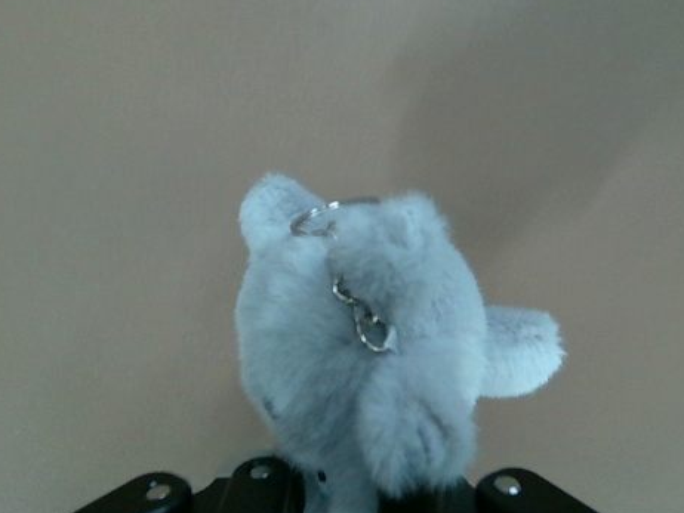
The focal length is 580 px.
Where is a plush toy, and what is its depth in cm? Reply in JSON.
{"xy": [372, 345], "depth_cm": 11.2}
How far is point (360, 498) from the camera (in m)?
0.111
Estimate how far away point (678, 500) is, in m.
0.313
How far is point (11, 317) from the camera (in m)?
0.284
